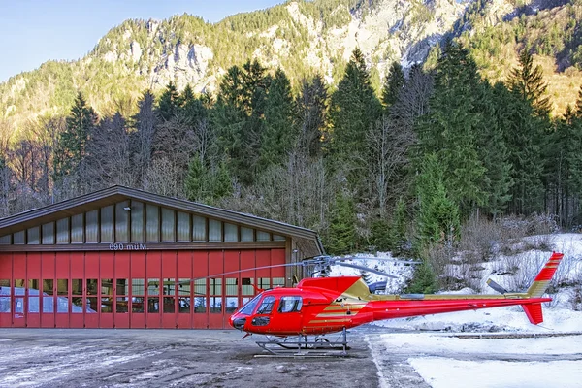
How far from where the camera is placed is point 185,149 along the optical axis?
166 ft

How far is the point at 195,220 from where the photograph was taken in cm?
2147

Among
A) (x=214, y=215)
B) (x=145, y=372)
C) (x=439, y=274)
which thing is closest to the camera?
(x=145, y=372)

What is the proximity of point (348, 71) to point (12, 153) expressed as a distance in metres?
36.5

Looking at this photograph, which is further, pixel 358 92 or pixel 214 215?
pixel 358 92

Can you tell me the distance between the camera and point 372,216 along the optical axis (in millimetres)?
40156

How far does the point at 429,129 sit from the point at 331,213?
9304 mm

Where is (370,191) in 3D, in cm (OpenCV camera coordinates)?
(612, -19, 4294)

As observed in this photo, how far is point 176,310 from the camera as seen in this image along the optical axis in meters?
21.7

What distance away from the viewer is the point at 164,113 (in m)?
56.0

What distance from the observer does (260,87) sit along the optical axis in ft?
177

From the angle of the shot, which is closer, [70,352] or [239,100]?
[70,352]

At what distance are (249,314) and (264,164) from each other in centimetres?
3293

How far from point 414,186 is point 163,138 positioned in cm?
2439

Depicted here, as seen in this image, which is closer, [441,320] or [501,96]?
[441,320]

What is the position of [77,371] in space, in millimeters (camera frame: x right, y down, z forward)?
(-4586, 3795, 11891)

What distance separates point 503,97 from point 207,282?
37491 millimetres

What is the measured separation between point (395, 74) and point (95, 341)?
4576cm

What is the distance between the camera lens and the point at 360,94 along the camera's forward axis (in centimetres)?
4941

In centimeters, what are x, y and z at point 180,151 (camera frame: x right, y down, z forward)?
(-998, -383, 5028)

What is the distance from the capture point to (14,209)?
47.8 metres

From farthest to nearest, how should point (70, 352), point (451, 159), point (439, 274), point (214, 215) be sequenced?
point (451, 159), point (439, 274), point (214, 215), point (70, 352)

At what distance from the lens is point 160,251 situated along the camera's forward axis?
2183 cm
